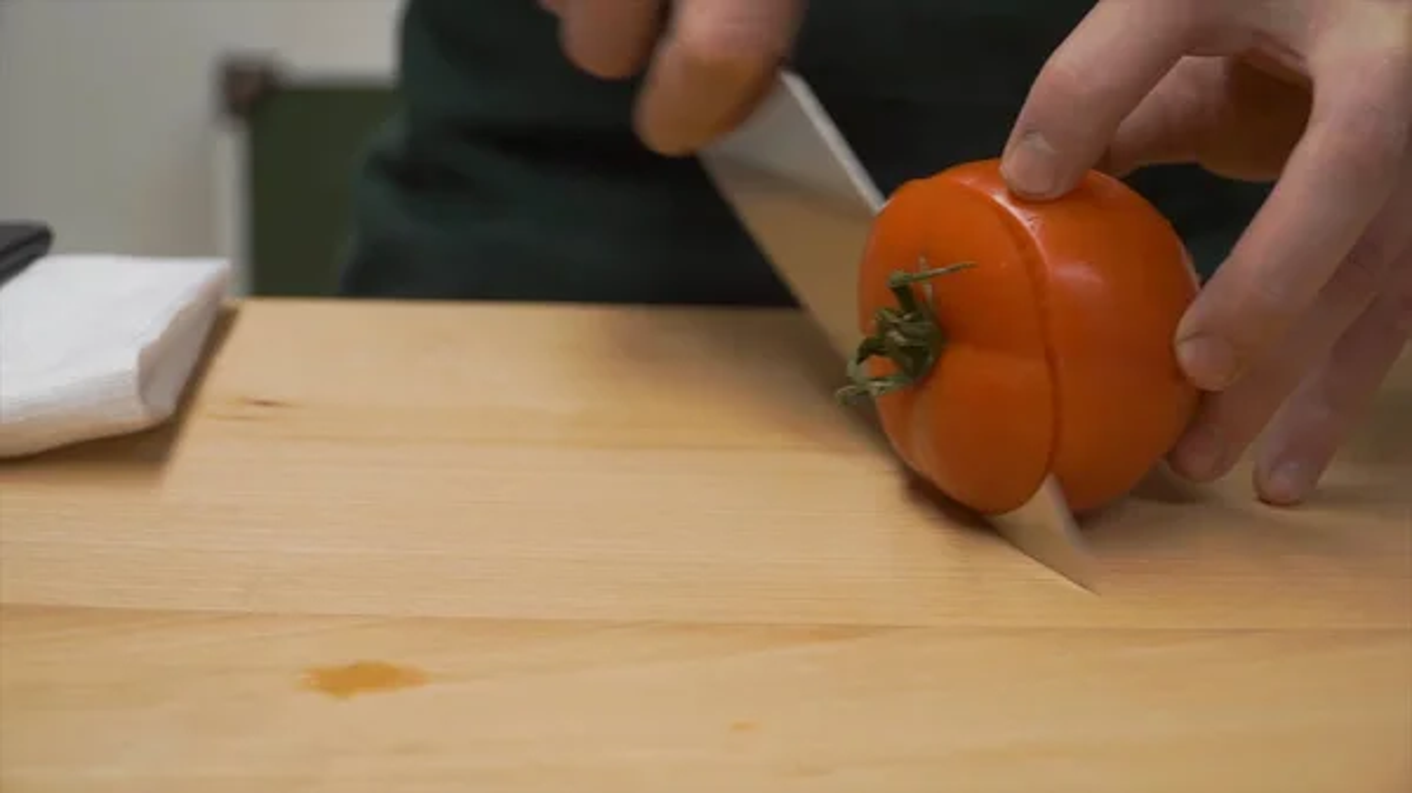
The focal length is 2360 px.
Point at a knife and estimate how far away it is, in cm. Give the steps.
Location: (827, 255)
Edges: (747, 123), (1090, 589)
Size in pixels = sqrt((1090 - 747)^2 + (589 - 123)^2) = 579 px
Physical size: about 14.6 cm
Distance = focal length * physical size / size in pixels = 2360 * 14.6 / 579 = 59.5 cm
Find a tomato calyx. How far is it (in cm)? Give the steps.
Location: (900, 337)
Edges: (853, 403), (949, 264)
Size in pixels = sqrt((949 - 853)^2 + (403 - 264)^2) = 169 px
Physical size: about 3.8 cm
Distance = focal length * physical size / size in pixels = 2360 * 3.8 / 169 = 53.1 cm
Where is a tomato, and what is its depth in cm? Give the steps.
Location: (1024, 335)
Edges: (874, 227), (1170, 448)
Size in pixels = sqrt((1170 - 874)^2 + (448 - 227)^2) = 369 px
Physical size: about 8.2 cm
Distance = focal length * physical size / size in pixels = 2360 * 8.2 / 369 = 52.4 cm
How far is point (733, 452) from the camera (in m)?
0.58
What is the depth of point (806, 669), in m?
0.49
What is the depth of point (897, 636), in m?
0.50
